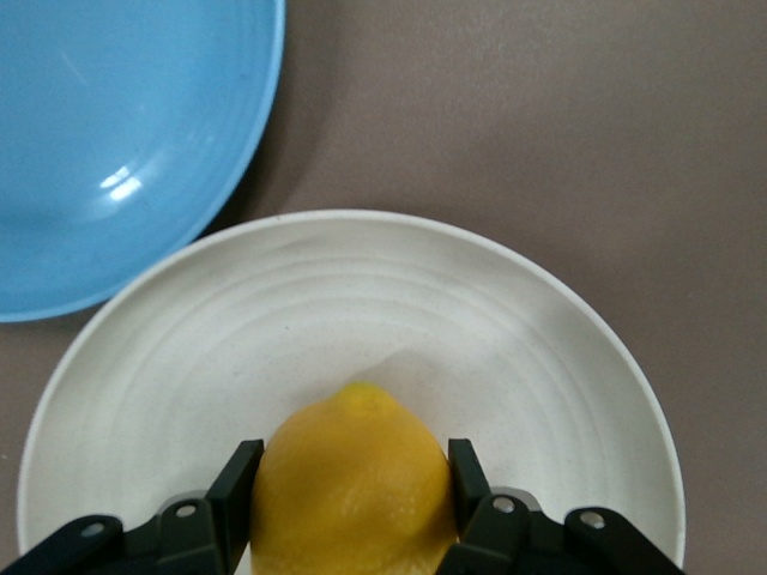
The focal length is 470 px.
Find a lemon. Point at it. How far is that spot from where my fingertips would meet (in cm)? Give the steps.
Where the fingertips would meet: at (356, 458), depth: about 16.4 cm
Lemon: at (352, 500), depth: about 11.7 cm
Ahead = object depth - fingertip depth = 11.7 - 16.4 = -4.7 cm
Right of the fingertips: about 0.2 cm
Down from the fingertips: about -0.6 cm
Total distance = sqrt(ahead^2 + right^2 + down^2) = sqrt((-4.7)^2 + 0.2^2 + (-0.6)^2) = 4.7 cm
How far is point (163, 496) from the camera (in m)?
0.167
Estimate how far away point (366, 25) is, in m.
0.157
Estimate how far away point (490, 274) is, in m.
0.144
